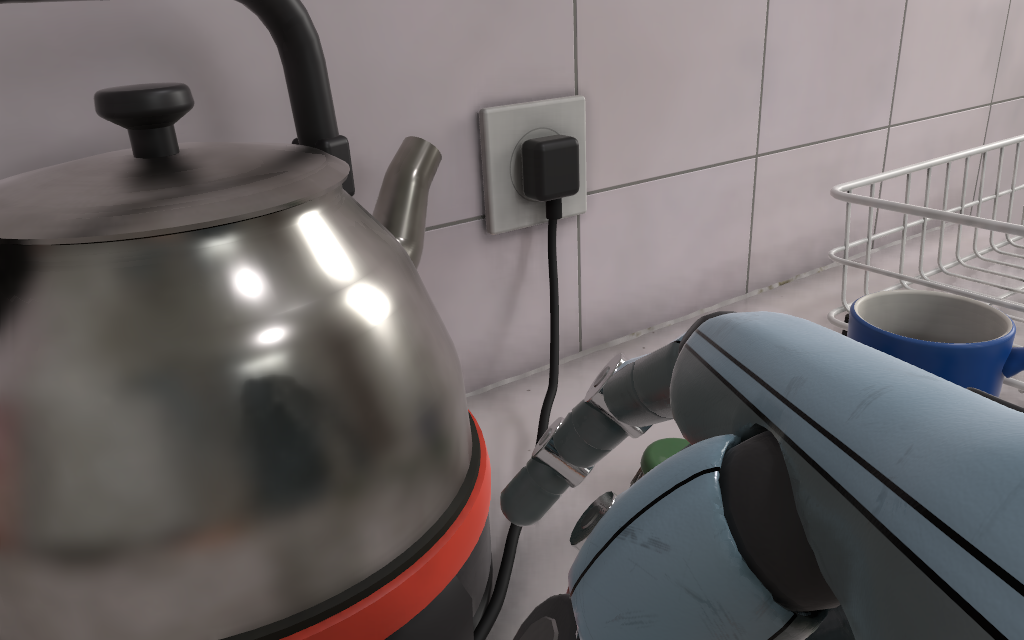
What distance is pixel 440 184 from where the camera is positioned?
0.494 metres

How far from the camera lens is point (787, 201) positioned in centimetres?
70.2

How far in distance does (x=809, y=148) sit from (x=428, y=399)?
54.3 cm

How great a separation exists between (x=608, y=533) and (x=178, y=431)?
0.531 ft

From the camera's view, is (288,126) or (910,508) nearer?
(910,508)

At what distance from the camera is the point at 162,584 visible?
0.762ft

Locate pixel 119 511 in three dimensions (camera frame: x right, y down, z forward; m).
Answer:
(-0.116, 0.057, 0.226)

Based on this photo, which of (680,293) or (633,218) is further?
(680,293)

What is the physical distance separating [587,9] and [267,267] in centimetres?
35.5

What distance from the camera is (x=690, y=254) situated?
2.130 ft

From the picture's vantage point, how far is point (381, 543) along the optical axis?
26.8cm

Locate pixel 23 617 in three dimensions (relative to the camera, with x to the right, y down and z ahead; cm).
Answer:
(-15.2, 9.3, 23.8)

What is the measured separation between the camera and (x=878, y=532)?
75mm

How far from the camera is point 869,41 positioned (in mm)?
700

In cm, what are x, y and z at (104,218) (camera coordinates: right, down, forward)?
(-12.3, -3.1, 23.1)

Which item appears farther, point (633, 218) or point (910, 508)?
point (633, 218)

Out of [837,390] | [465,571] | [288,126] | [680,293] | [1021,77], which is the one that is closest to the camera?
[837,390]

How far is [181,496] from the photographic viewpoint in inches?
9.02

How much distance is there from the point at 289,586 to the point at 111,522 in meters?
0.058

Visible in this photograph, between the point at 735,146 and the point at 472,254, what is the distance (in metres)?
0.264

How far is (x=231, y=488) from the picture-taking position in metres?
0.234

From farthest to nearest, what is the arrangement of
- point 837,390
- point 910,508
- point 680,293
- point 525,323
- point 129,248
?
point 680,293, point 525,323, point 129,248, point 837,390, point 910,508

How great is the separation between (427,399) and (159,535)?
100 millimetres
